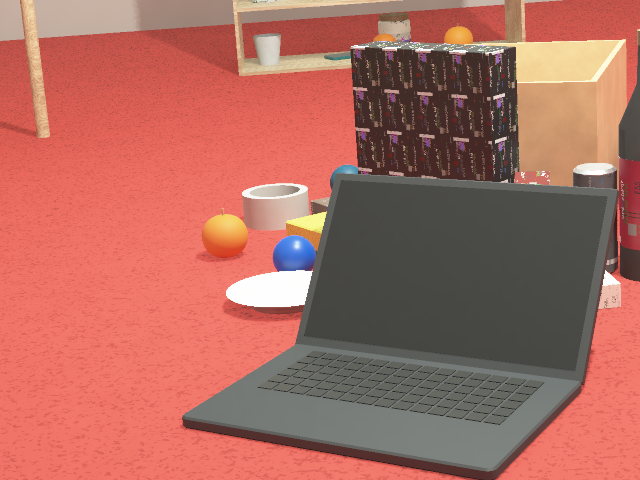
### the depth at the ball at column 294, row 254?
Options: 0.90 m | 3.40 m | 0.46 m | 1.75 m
1.75 m

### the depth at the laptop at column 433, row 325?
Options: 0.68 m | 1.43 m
1.43 m

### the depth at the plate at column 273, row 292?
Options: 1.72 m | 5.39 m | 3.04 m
1.72 m

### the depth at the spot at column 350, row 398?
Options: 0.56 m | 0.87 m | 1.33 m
1.33 m

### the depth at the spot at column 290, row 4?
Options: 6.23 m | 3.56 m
3.56 m

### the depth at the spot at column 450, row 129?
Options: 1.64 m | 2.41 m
1.64 m

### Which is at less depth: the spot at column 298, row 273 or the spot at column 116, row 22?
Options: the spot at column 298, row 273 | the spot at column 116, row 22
the spot at column 298, row 273

